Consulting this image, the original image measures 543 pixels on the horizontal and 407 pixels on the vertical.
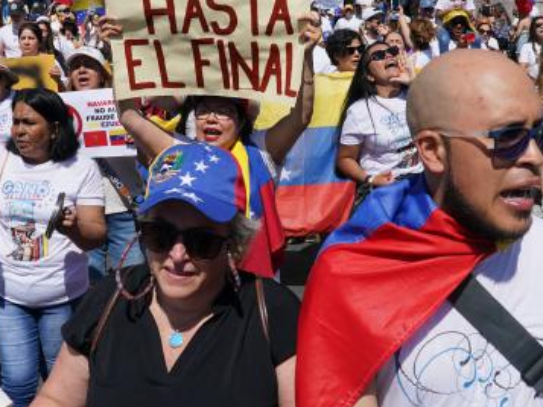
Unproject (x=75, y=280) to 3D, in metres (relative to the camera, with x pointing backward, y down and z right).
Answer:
(-4.03, 0.36, -0.93)

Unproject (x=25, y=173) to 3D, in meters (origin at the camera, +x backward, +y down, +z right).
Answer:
(-4.07, -0.14, -1.18)

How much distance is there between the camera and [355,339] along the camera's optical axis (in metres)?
1.80

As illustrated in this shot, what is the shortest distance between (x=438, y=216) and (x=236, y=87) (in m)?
2.20

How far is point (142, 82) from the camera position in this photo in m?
3.98

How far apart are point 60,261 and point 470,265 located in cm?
253

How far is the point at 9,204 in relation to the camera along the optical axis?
4.06 metres

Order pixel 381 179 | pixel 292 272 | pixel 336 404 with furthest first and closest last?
1. pixel 292 272
2. pixel 381 179
3. pixel 336 404

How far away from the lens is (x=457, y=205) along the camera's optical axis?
1.91 meters

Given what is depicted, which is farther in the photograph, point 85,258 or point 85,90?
point 85,90

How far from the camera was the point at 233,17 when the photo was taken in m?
3.87

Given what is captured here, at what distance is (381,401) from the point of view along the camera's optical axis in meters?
1.95

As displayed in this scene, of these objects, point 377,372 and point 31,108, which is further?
point 31,108

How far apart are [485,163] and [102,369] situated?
3.64 feet

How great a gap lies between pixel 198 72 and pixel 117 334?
76.7 inches

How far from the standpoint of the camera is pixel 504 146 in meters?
1.84

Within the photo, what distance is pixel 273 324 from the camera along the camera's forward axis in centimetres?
224

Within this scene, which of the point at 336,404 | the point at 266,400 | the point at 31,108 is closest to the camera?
the point at 336,404

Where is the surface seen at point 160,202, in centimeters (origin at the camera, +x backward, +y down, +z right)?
(-224, 0, -29)

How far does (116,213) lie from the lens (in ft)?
17.8

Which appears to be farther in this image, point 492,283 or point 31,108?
point 31,108

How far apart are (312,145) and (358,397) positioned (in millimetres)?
5432

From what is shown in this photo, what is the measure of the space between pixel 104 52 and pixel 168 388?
6721 mm
